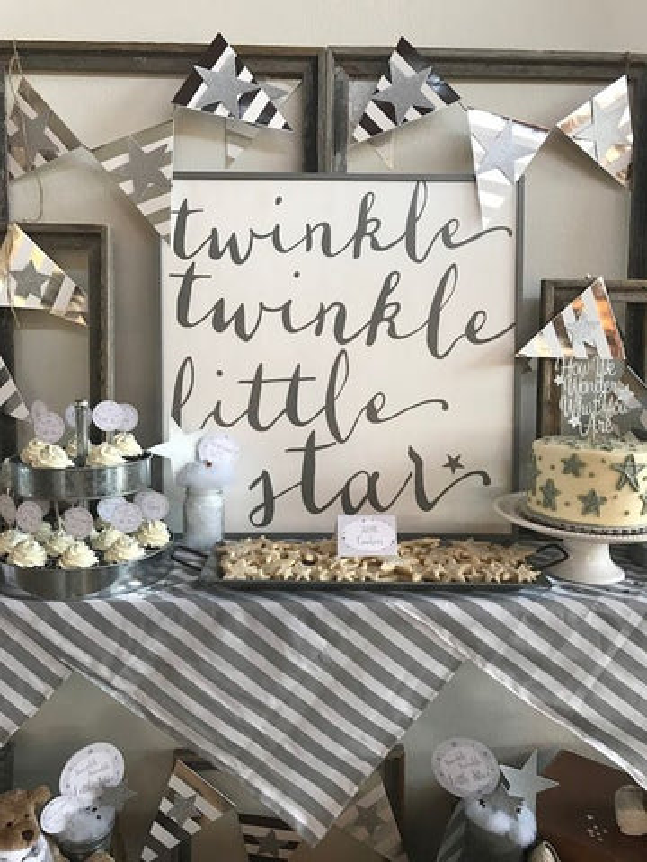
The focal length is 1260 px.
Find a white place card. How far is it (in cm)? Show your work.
Position in the image: (367, 536)
Opposite edges: (338, 536), (396, 536)
Apparent size = 396 - 338 = 58 px
Real size: about 7.4 cm
Depth = focal length * real size / apparent size = 1260 * 7.4 / 58 = 160.8 cm
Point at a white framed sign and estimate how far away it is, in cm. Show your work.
Position in the image: (345, 347)
Opposite edges: (202, 175), (500, 530)
Apparent size = sqrt((500 - 202)^2 + (530 - 175)^2) = 463 px
Real size: about 64.2 cm
Depth = focal length * real size / apparent size = 1260 * 64.2 / 463 = 174.7 cm
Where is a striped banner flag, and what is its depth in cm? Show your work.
Position in the image: (144, 171)
Opposite edges: (132, 135), (166, 241)
Apparent size = sqrt((166 - 132)^2 + (241 - 135)^2) = 111 px
Real size: about 15.3 cm
Depth = focal length * real size / apparent size = 1260 * 15.3 / 111 = 173.7 cm
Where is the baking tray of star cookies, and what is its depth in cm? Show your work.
Position in the image: (376, 570)
Opposite edges: (203, 566), (545, 566)
Apparent size = 545 - 203 = 342 px
Real size: about 43.4 cm
Depth = focal length * real size / apparent size = 1260 * 43.4 / 342 = 159.9 cm
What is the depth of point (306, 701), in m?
1.553
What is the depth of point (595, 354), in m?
1.737
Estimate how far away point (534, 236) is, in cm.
177.3
